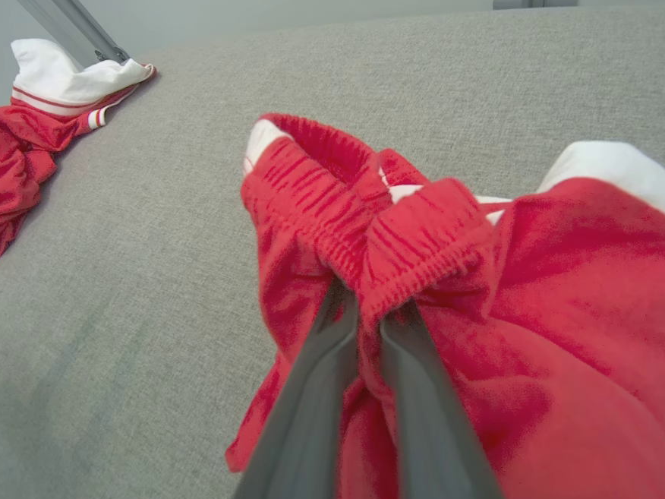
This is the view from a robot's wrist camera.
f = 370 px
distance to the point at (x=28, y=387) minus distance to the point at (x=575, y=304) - 14.5 cm
